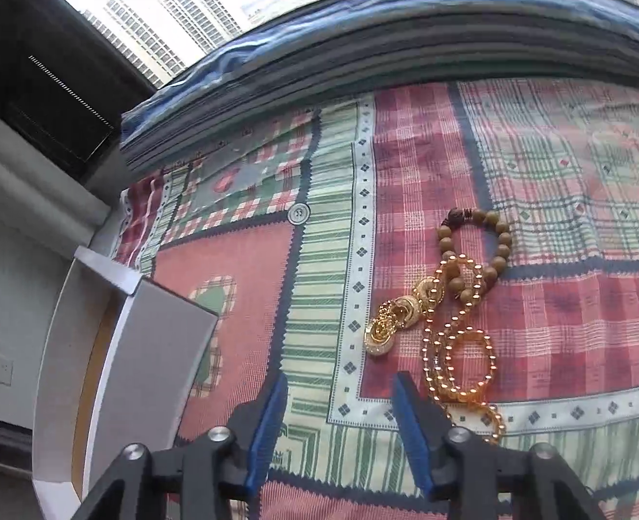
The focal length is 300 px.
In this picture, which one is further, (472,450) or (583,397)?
(583,397)

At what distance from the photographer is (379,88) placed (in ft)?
1.095

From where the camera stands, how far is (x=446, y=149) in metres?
0.253

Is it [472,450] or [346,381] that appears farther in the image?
[346,381]

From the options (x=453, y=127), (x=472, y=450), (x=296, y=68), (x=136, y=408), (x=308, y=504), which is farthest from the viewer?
(x=296, y=68)

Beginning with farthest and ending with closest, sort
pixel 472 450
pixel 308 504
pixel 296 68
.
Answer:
pixel 296 68 > pixel 308 504 > pixel 472 450

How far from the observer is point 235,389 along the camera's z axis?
0.792 ft

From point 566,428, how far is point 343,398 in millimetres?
162

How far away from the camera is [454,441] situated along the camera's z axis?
0.209ft

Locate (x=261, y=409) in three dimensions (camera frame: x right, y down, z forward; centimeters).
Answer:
(-1.9, 4.7, 8.5)

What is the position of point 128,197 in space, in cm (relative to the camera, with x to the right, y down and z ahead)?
(-39.7, -14.2, 51.9)

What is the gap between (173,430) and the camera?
24.6 cm

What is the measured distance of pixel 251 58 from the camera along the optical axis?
0.344 m

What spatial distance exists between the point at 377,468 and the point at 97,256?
0.380 meters

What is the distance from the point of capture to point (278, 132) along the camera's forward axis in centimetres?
38.5

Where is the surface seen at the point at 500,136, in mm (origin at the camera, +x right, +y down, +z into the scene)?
(171, -127, 232)

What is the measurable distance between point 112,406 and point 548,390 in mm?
337

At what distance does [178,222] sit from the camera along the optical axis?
0.417m

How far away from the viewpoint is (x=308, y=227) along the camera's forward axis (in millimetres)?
287

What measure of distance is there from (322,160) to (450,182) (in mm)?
143

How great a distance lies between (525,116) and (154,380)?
45.2cm

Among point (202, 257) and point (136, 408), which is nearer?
point (136, 408)

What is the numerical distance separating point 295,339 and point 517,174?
0.787ft
